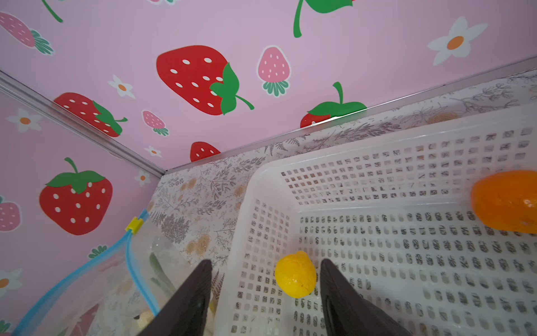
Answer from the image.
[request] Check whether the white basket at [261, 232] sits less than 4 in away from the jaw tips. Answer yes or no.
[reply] No.
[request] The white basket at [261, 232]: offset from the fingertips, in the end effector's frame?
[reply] 0.1 in to the left, 5.0 in down and 5.8 in forward.
